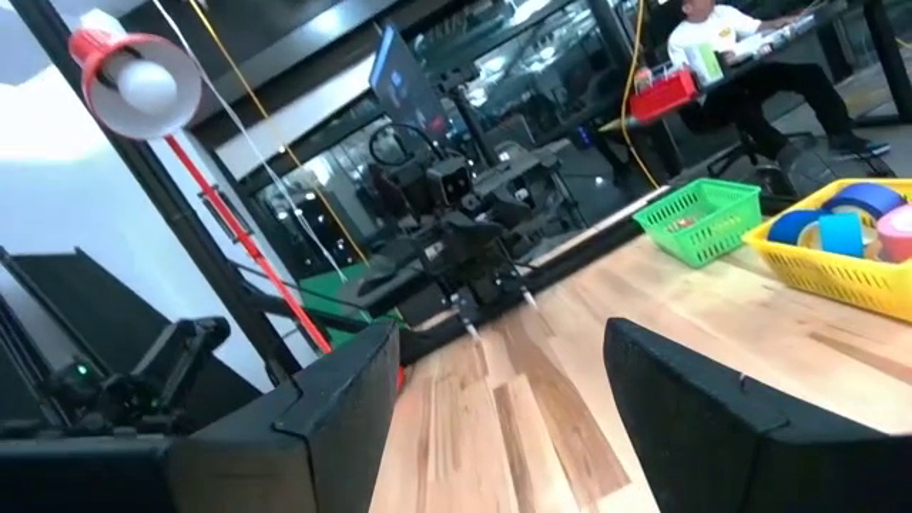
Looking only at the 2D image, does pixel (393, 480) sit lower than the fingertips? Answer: Yes.
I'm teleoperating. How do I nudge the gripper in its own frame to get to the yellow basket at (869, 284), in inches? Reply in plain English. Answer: In gripper coordinates, the offset from the fingertips to the yellow basket at (869, 284) is 11.0 inches to the right, 3.1 inches down and 8.0 inches forward.
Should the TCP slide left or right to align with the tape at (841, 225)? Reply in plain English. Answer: Horizontally, the tape at (841, 225) is offset from the gripper to the right.
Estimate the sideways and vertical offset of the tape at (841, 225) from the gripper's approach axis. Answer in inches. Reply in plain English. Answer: The alignment correction needed for the tape at (841, 225) in the gripper frame is 11.3 inches to the right and 1.9 inches down.
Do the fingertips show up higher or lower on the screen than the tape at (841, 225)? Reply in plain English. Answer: In the camera image, the fingertips appear lower than the tape at (841, 225).
